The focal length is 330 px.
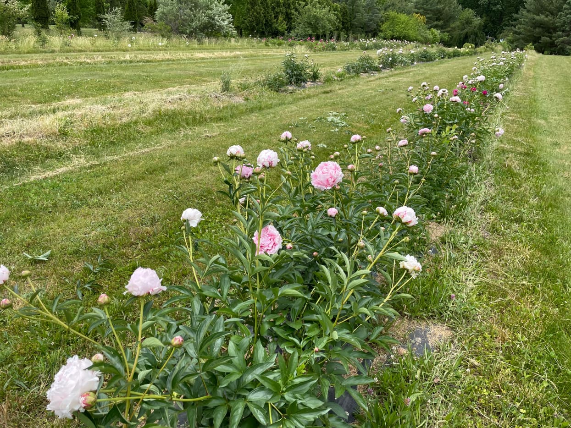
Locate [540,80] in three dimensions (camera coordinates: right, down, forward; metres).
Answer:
(8.23, -4.31, 10.52)

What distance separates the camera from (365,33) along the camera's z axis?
109 ft

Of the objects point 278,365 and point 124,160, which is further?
point 124,160

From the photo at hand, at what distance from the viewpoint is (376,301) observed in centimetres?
123

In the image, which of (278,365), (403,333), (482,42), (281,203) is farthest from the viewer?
(482,42)

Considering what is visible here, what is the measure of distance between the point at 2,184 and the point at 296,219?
3427 mm

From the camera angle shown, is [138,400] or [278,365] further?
[278,365]

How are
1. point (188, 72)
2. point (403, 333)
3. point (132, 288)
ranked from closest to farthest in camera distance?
1. point (132, 288)
2. point (403, 333)
3. point (188, 72)

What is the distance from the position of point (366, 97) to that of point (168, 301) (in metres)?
7.41

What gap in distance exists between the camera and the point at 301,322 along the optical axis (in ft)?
3.86

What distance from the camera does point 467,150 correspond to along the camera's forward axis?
3.25m

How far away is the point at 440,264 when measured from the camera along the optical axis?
6.93 ft

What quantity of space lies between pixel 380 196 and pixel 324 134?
10.4 ft

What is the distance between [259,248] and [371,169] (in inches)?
64.8

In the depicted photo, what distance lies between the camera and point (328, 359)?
112 centimetres

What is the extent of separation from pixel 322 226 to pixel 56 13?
63.6ft

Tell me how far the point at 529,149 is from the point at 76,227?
522cm

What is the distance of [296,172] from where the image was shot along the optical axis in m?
1.81

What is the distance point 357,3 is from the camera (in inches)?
1209

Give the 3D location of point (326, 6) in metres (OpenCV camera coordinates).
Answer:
(3.12, -15.86, 24.91)

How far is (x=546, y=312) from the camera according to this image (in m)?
1.75

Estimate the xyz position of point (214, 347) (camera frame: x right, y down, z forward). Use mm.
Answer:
(-199, 375, 915)

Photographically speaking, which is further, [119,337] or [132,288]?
[119,337]
